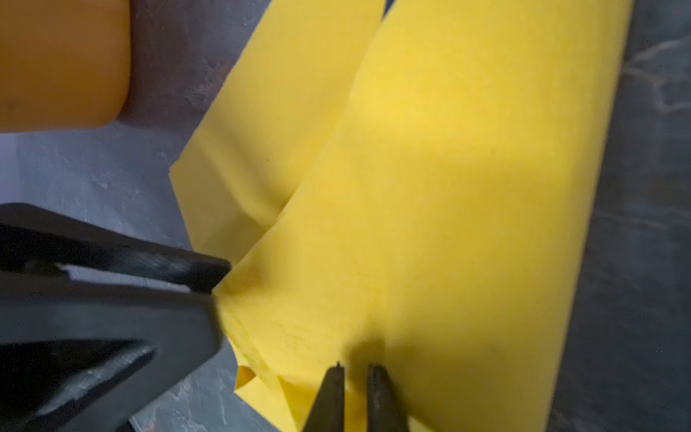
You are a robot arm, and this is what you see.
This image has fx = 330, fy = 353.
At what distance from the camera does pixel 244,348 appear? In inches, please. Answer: Around 4.7 in.
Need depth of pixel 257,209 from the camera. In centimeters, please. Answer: Around 12.5 cm.
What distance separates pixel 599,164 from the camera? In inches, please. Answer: Around 2.4 in.
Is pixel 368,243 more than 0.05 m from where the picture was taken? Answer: Yes.
